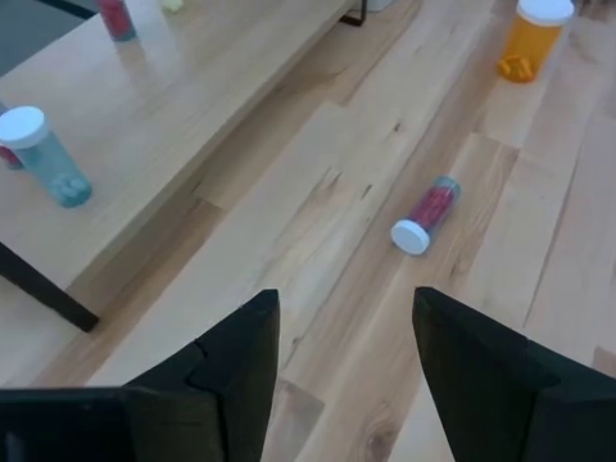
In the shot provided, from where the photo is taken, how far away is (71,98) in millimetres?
326

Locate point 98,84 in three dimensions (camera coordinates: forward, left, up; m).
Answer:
(0.336, 0.170, 0.119)

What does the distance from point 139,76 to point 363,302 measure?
0.838 ft

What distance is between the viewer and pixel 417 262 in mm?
295

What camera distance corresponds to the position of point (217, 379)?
61 millimetres

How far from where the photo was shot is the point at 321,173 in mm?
340

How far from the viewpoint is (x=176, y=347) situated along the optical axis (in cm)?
26.3

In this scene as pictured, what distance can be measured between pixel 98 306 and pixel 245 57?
0.23 m

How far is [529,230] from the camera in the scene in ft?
1.01

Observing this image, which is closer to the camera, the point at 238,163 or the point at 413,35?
the point at 238,163

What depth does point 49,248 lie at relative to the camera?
0.25 meters

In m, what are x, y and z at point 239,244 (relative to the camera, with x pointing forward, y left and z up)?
(0.304, 0.050, -0.010)

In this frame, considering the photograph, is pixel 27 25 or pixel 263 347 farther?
pixel 27 25

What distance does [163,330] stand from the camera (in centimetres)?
26.9

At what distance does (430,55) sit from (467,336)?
0.41m

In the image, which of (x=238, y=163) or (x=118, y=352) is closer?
(x=118, y=352)

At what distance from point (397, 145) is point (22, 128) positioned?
0.27m

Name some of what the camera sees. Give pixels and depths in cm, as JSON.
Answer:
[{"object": "red bottle", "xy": [426, 214], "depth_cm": 29.6}]
